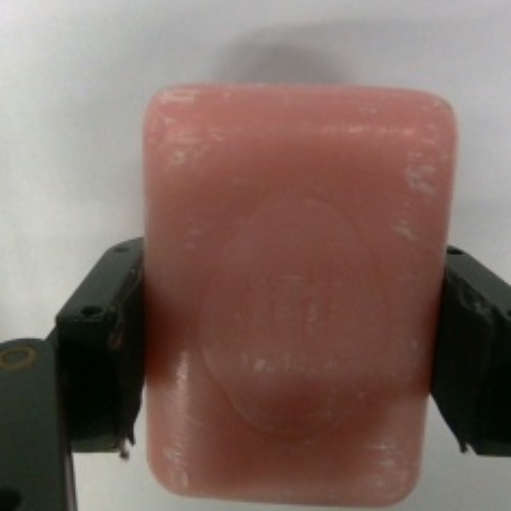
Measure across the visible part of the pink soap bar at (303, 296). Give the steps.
Physical size ≈ 4.6 cm
Edge pixels: (145, 296), (438, 296)
Size in pixels = 438 - 145 = 293 px
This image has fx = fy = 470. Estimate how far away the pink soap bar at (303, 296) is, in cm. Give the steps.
Distance from the camera = focal length · physical size / size in pixels = 470 · 4.6 / 293 = 7.4 cm
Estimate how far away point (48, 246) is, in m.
0.125
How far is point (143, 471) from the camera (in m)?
0.142
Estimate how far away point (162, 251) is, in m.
0.071
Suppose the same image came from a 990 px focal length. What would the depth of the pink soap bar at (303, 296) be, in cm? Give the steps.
Distance from the camera = focal length · physical size / size in pixels = 990 · 4.6 / 293 = 15.5 cm
